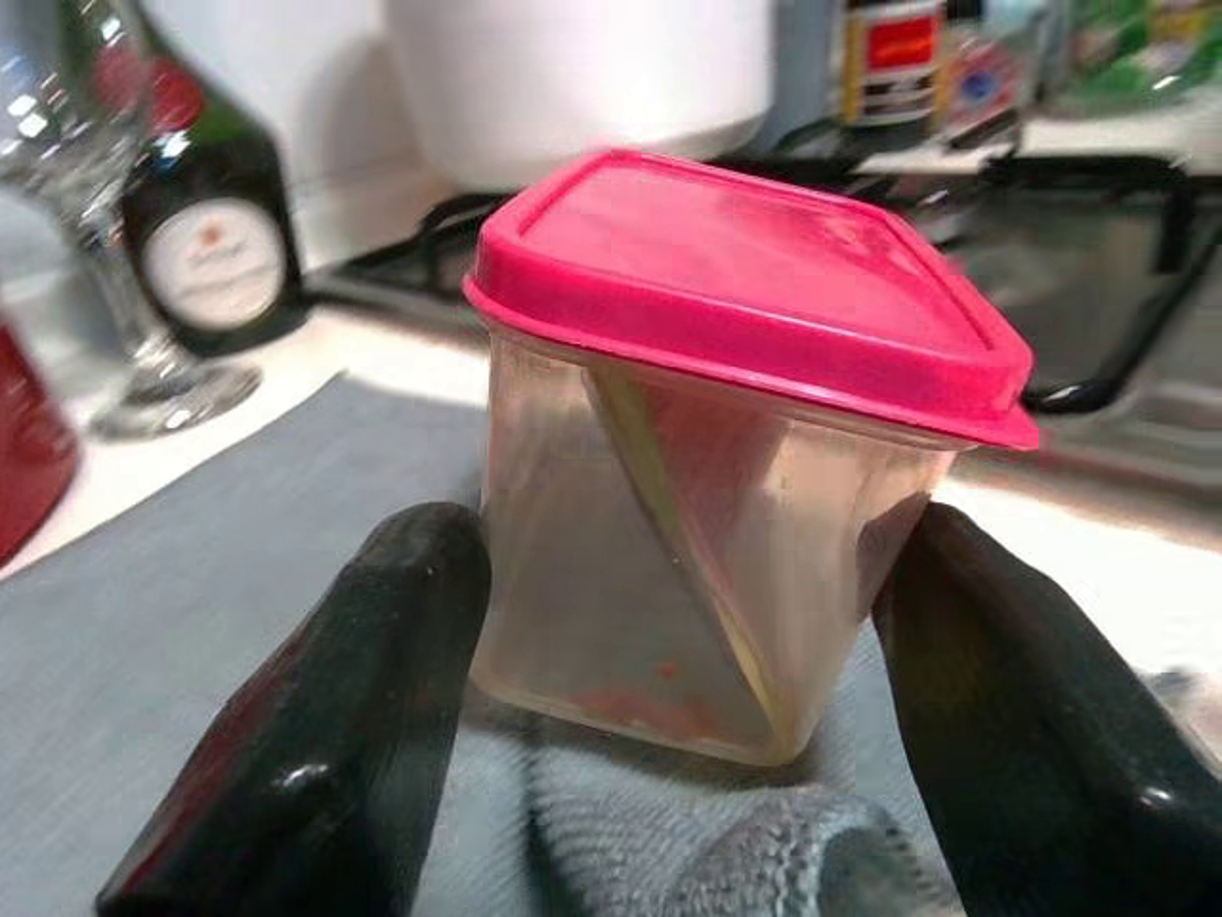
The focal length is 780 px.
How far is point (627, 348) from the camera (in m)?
0.081
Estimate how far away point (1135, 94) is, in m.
0.499
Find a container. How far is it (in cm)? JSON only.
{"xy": [745, 373], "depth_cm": 7.9}
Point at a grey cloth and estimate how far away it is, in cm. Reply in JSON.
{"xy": [138, 625], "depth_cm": 18.3}
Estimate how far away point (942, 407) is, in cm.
7.7
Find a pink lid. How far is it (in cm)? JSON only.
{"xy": [774, 287], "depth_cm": 8.5}
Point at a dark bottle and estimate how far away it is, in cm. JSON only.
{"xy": [205, 211], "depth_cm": 32.2}
